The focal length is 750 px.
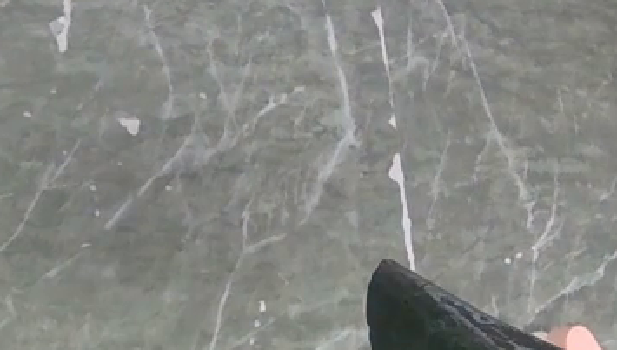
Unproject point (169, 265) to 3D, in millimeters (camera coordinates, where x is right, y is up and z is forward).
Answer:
(-81, -53, 430)

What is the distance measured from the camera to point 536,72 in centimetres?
59.6

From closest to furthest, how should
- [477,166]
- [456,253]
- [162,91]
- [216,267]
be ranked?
[216,267] → [162,91] → [456,253] → [477,166]

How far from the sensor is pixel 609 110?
60.7cm

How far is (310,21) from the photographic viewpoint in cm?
53.9

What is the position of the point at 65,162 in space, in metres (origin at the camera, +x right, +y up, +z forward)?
(-0.145, 0.007, 0.430)

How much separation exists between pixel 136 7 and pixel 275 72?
0.103 meters

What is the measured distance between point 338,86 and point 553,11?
0.210 meters

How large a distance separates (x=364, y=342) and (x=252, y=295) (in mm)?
72

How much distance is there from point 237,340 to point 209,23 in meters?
0.214

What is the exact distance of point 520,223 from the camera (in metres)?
0.534

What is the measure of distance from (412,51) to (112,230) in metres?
0.261

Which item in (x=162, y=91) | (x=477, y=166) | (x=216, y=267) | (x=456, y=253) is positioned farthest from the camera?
(x=477, y=166)

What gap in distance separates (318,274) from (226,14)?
0.188 metres

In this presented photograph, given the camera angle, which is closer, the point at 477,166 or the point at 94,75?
the point at 94,75

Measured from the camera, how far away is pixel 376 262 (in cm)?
48.1

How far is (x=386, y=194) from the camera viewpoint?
1.653 ft

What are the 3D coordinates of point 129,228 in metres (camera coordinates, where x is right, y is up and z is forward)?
(-0.105, -0.032, 0.429)

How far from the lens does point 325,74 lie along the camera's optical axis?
0.525 m

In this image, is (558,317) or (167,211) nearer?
(167,211)

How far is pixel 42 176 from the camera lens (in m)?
0.422

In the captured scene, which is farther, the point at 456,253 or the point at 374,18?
the point at 374,18

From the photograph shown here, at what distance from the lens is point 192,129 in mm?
470
